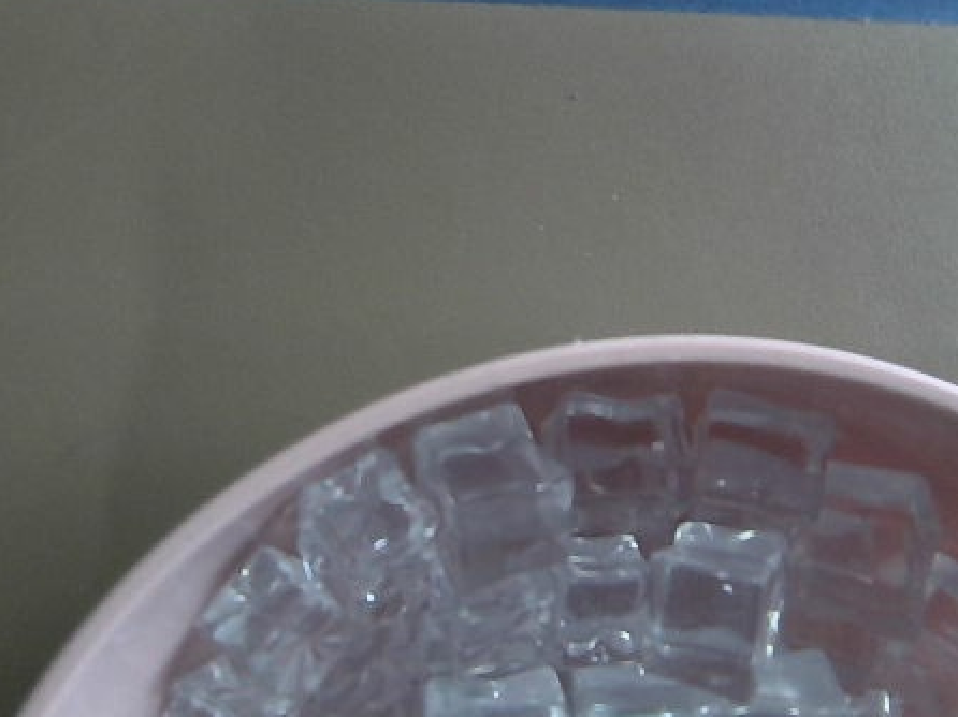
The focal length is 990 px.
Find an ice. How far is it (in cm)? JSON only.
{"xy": [619, 447], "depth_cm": 18.2}
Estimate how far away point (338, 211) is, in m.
0.227
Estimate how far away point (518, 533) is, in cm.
17.7
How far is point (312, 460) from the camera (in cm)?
13.0
